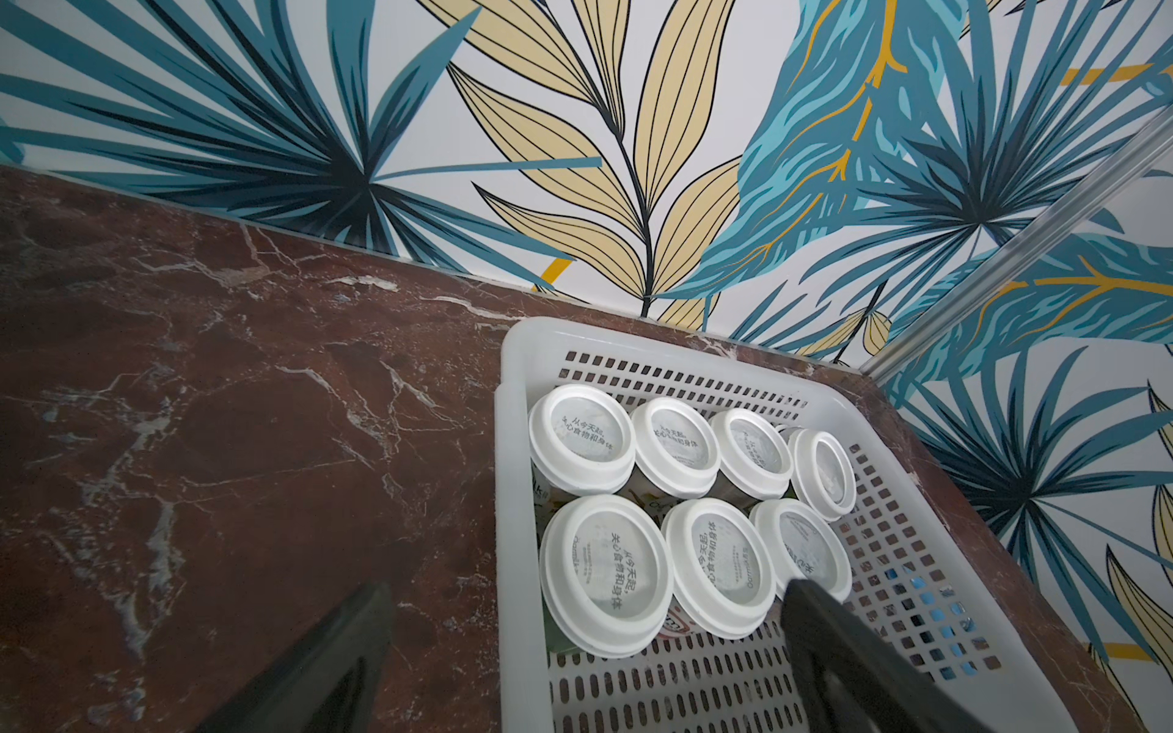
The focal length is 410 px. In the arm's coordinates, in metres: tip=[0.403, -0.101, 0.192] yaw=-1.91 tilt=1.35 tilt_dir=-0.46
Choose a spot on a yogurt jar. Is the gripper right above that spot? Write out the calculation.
Yogurt jar: pixel (605, 568)
Where the gripper would land: (492, 680)
Offset right in the image ≈ 0.059 m
Offset up in the image ≈ 0.056 m
Image right, in the arm's axes = (cos(yaw), sin(yaw)) = (cos(-1.91), sin(-1.91)) = (-0.333, -0.943)
Image up, in the arm's axes = (-sin(yaw), cos(yaw)) = (0.943, -0.333)
Move = offset right × image right + offset up × image up = 0.059 × (-0.333, -0.943) + 0.056 × (0.943, -0.333) = (0.033, -0.074) m
Goal = tip + move = (0.403, -0.101) + (0.033, -0.074) = (0.436, -0.175) m
Length of the move = √(0.033² + (-0.074)²) = 0.081 m
Lined up (within 0.02 m)? 0.081 ≥ 0.02, so no
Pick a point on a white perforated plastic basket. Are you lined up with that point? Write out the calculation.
White perforated plastic basket: pixel (702, 683)
Where the gripper would land: (492, 680)
Offset right in the image ≈ 0.166 m
Offset up in the image ≈ 0.034 m
Image right, in the arm's axes = (cos(yaw), sin(yaw)) = (cos(-1.91), sin(-1.91)) = (-0.333, -0.943)
Image up, in the arm's axes = (-sin(yaw), cos(yaw)) = (0.943, -0.333)
Move = offset right × image right + offset up × image up = 0.166 × (-0.333, -0.943) + 0.034 × (0.943, -0.333) = (-0.023, -0.168) m
Goal = tip + move = (0.403, -0.101) + (-0.023, -0.168) = (0.380, -0.269) m
Length of the move = √((-0.023)² + (-0.168)²) = 0.170 m
Lined up (within 0.02 m)? 0.170 ≥ 0.02, so no
